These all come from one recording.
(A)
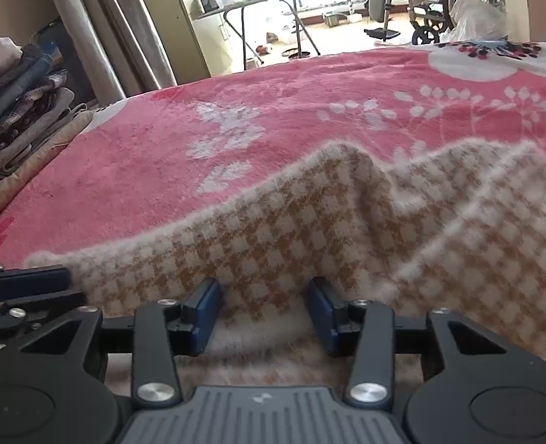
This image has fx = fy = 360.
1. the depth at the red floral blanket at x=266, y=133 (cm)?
32.7 centimetres.
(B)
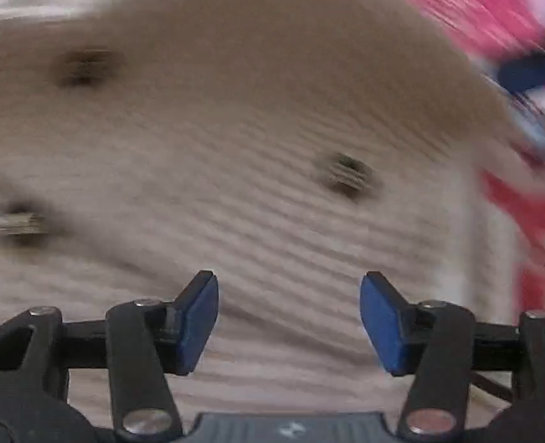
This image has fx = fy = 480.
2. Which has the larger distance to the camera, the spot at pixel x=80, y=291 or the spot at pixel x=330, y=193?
The spot at pixel x=330, y=193.
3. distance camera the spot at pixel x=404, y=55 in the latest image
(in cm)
31.5 centimetres.
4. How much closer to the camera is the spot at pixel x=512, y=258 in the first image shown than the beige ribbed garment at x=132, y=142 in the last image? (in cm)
11.9 centimetres.
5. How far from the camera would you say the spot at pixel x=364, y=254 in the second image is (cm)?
25.1 centimetres.
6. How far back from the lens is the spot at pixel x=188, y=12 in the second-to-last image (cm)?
148.7 centimetres.
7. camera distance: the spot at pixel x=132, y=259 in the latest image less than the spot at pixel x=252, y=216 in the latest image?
Yes.
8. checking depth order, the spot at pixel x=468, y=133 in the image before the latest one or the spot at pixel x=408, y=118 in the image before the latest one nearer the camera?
The spot at pixel x=468, y=133 in the image before the latest one.
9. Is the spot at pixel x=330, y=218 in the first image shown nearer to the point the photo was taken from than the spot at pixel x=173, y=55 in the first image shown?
Yes.
